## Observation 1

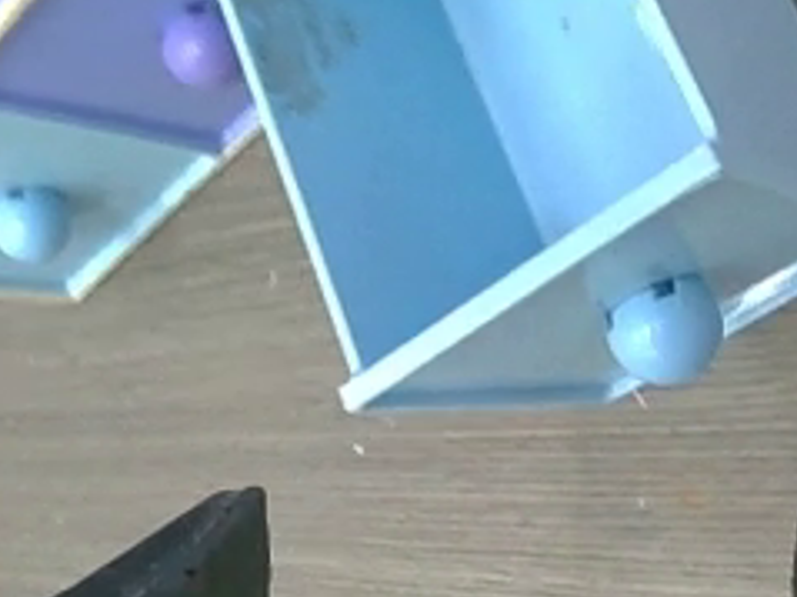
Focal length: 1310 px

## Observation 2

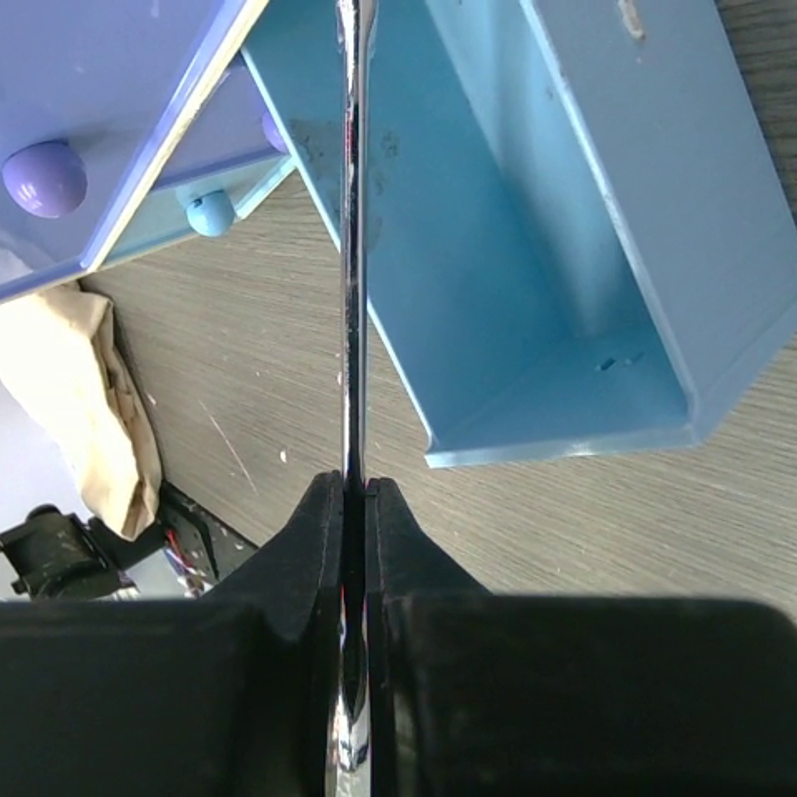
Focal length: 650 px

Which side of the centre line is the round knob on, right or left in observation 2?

left

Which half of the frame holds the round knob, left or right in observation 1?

right

